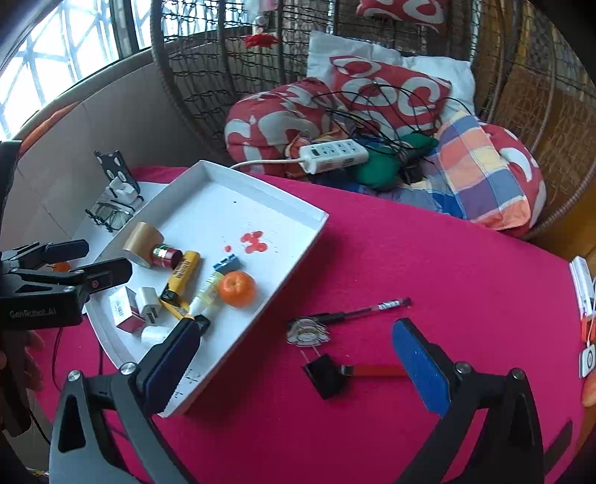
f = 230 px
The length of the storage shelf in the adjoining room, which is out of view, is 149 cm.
I'd like the distance from the camera to the worktop at pixel x=447, y=261. Measure in m. Tell me briefly.
Roughly 0.276 meters.

Depth comparison between the pink bench cloth at pixel x=428, y=261 and the wicker chair at pixel x=224, y=67: which is farther? Tell me briefly.
The wicker chair, I'd say.

Where along the depth axis is the spot at x=320, y=364, counting from the camera? Measure in m. Tell me briefly.
Looks like 0.204 meters.

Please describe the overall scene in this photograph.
A table covered with a bright pink cloth holds a white tray containing an orange fruit and various small items, with a few more objects lying on the cloth beside it. Dark gripper jaws reach in from the lower edge, and another dark mechanical gripper is visible at the left. Behind the table is a woven chair with red and white patterned cushions, a power strip and tangled cables.

What distance separates the pen at pixel x=358, y=311 from the camera? Measure in m. Tell me briefly.
Roughly 0.245 meters from the viewpoint.

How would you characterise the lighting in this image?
Daylight, with a bright window at upper left

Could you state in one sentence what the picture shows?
The picture shows a robotic gripper above a pink-covered table with a white tray of assorted small objects, in front of a woven chair with cushions.

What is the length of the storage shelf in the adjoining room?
The storage shelf in the adjoining room is 149 cm long.

